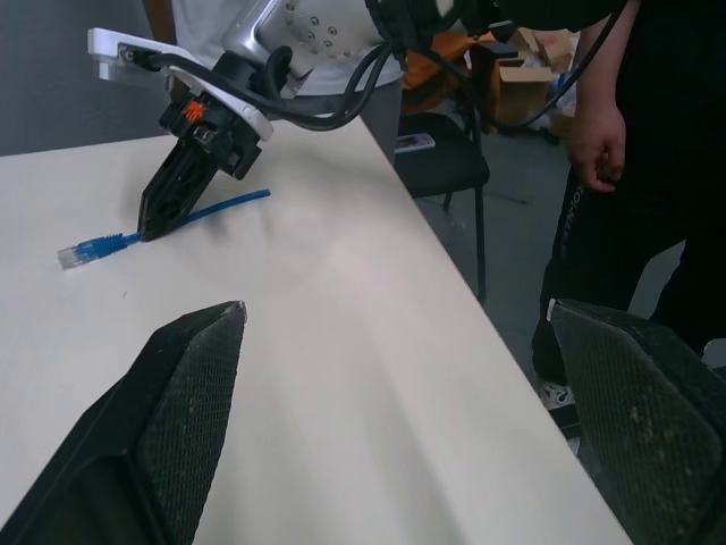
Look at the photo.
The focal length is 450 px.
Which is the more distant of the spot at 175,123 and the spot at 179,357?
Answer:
The spot at 175,123.
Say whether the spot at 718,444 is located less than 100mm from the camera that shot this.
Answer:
Yes.
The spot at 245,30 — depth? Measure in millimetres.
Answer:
296mm.
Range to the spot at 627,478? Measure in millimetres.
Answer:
73mm.
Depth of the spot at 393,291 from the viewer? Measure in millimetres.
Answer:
305mm.
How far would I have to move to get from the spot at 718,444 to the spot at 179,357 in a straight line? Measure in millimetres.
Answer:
77mm.
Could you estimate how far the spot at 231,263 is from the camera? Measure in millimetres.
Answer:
323mm.
